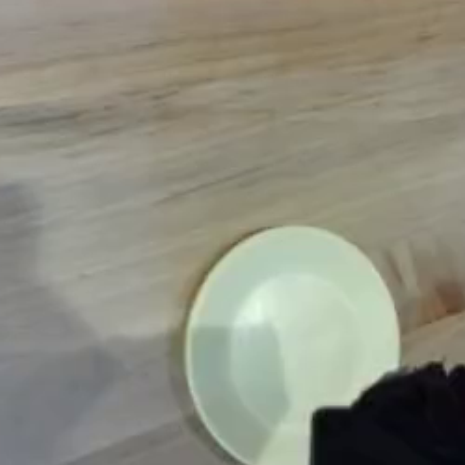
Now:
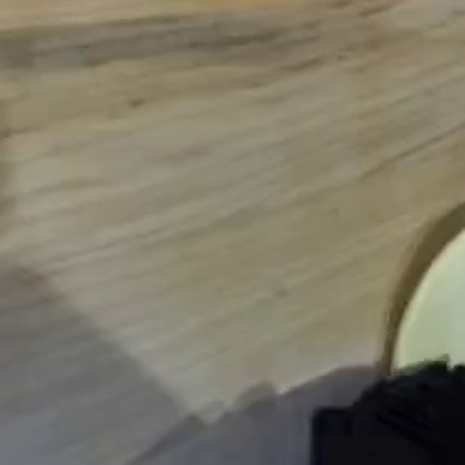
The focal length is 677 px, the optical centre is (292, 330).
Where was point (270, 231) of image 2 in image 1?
[74, 236]
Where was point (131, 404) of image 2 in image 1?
out of view
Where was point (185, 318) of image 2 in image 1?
[4, 286]
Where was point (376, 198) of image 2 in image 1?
[169, 217]
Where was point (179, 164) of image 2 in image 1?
[3, 193]
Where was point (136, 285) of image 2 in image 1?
out of view
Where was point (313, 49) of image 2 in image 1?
[111, 121]
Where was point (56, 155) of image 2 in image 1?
out of view
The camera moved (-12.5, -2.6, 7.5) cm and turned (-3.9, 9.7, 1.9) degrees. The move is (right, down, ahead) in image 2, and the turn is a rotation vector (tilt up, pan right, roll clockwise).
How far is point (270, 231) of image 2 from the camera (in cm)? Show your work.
Same point in image 1: (74, 236)
Lens distortion: small
Corrected for the turn = (74, 236) rotated by (3.9, -9.7, -1.9) degrees = (-69, 190)
Disparity in x = -69 - 270 = -339 px
Pixels from centre = -69 - 292 = -361 px
Depth = (focal length * move right - pixels from centre * move ahead) / disparity = (677 * (-12.5) - (-361) * 7.5) / (-339) = (-8462.5 - (-2707.5)) / (-339) = -5755 / (-339) = 17.0 cm
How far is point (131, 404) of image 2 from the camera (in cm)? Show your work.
Same point in image 1: out of view, so can't triangulate
Depth ~ 14.7 cm
